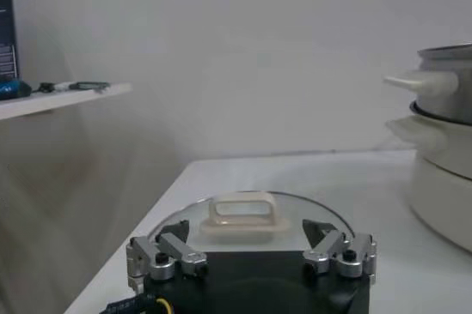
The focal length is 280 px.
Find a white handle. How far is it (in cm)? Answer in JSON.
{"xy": [431, 84], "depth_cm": 29.3}
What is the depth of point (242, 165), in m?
0.657
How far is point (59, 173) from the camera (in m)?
0.801
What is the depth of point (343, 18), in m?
0.580
